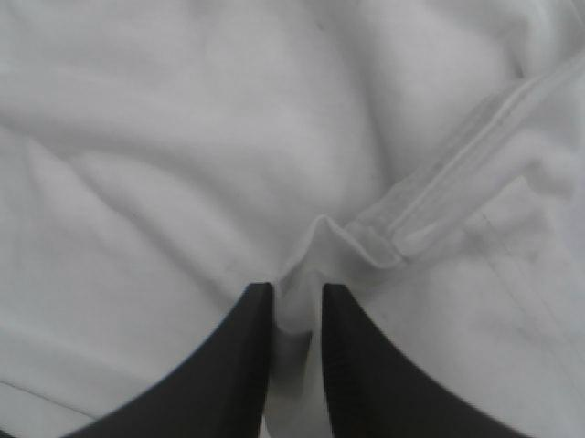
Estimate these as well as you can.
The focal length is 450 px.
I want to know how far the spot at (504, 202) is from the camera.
12.7 cm
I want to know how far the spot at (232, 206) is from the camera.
17.1 cm
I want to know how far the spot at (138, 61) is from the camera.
17.3 cm
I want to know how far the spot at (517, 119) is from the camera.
11.9 cm
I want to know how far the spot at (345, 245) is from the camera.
14.1 cm
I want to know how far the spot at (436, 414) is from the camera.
6.5 cm
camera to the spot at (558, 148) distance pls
12.0 cm
